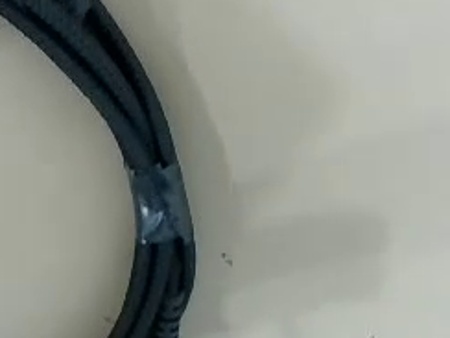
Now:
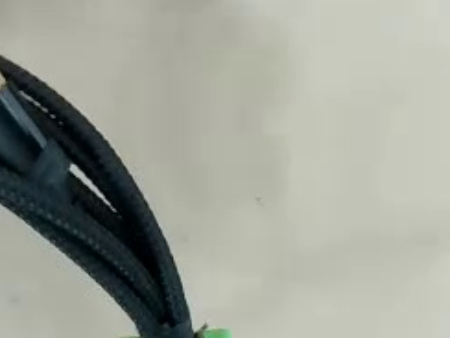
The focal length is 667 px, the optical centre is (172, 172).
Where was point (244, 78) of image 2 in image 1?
[200, 60]
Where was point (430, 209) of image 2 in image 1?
out of view
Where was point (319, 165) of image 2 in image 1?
[324, 201]
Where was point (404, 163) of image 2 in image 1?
out of view
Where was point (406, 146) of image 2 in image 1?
out of view
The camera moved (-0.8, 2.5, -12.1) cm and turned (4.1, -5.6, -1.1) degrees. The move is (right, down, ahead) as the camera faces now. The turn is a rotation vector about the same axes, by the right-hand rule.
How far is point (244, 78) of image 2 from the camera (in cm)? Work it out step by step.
Same point in image 1: (200, 60)
Lens distortion: small
With the camera's turn undone = (200, 60) rotated by (-4.1, 5.6, 1.1) degrees = (267, 109)
Parallax in y = 109 - 78 = 31 px
Pixels from centre = 109 - 172 = -63 px
Depth = (focal length * move down - pixels from centre * move ahead) / parallax = (667 * 2.5 - (-63) * (-12.1)) / 31 = (1667.5 - 762.3) / 31 = 905.2 / 31 = 29.2 cm
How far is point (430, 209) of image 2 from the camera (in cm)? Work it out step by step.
Same point in image 1: out of view, so can't triangulate
Estimated depth ≈ 30.0 cm
